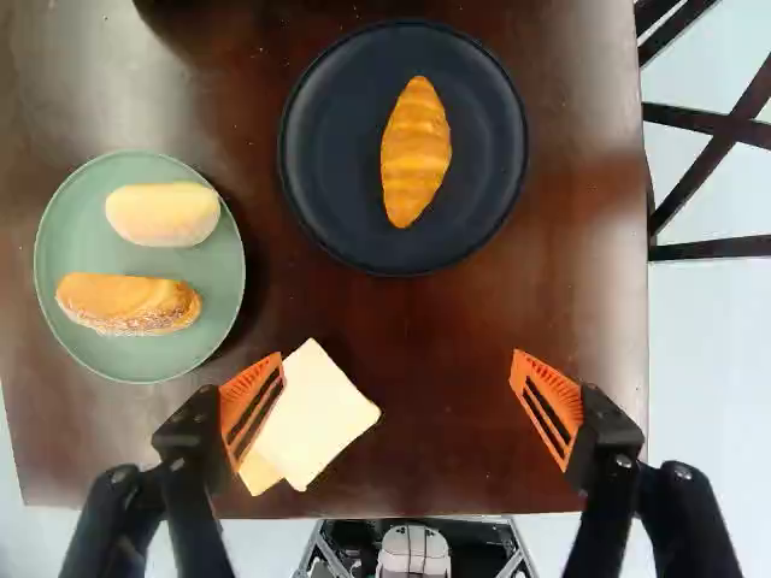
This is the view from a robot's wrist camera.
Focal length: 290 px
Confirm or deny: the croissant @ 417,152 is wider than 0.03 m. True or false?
True

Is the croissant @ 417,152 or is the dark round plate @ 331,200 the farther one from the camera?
The dark round plate

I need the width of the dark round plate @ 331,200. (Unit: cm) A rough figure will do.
25 cm

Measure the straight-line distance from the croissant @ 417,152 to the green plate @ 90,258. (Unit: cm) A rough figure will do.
39 cm

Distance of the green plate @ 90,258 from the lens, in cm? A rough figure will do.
33 cm

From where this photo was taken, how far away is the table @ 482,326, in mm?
315 mm

